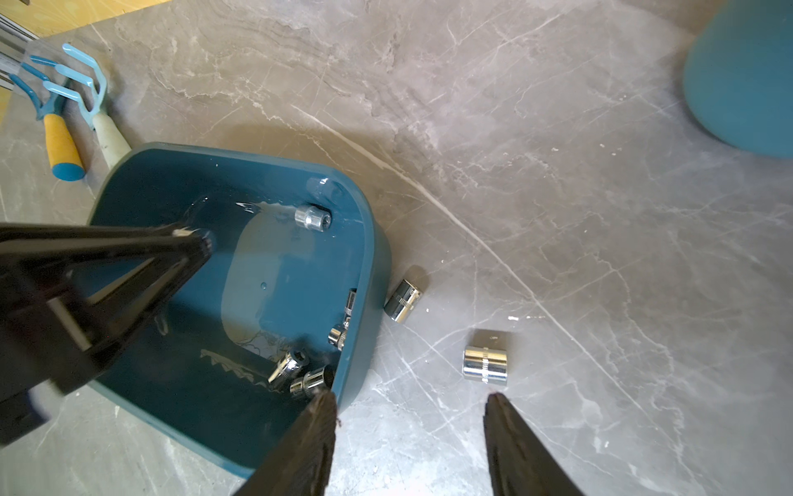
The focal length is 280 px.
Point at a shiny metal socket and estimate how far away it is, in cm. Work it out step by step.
Position in the image: (483, 360)
Edges: (463, 361), (506, 368)
Size in the image = √((506 − 463)² + (368 − 361)²) = 44 px
True size ≈ 2.5 cm
Depth = focal length × true size / size in the image = 280 × 2.5 / 44 = 15.9 cm
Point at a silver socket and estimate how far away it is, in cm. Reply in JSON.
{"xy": [312, 218], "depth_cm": 22.1}
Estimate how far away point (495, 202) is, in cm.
20.3
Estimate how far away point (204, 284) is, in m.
0.257
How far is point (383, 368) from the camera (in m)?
0.203
